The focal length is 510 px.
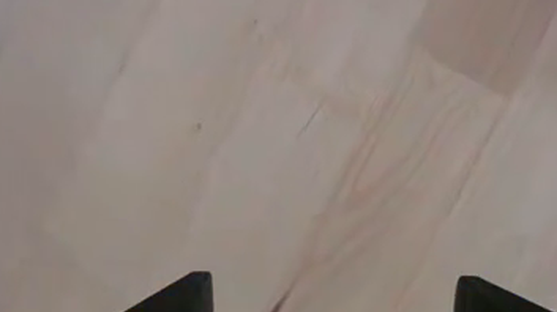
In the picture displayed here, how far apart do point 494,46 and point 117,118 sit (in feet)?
0.50

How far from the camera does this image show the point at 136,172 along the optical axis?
0.20 metres

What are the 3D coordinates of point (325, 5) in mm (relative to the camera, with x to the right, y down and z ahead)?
(19, -59, 208)

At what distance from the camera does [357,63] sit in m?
0.21

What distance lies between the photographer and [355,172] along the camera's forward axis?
0.669ft

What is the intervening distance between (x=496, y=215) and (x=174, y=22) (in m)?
0.15

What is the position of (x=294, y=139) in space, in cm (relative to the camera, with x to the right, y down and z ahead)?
(0.6, -0.6, 20.5)

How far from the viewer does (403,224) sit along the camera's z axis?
20.3cm

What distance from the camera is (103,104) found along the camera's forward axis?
0.674 feet

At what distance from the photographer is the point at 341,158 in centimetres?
20.4

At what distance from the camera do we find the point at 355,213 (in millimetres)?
203

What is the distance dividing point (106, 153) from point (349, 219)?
100 millimetres

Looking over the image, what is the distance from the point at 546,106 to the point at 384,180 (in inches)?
2.84

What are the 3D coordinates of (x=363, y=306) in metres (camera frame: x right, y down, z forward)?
(0.034, 0.061, 0.200)

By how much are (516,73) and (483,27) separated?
0.02 metres

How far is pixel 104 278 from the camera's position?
200 mm

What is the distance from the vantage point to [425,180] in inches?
8.02
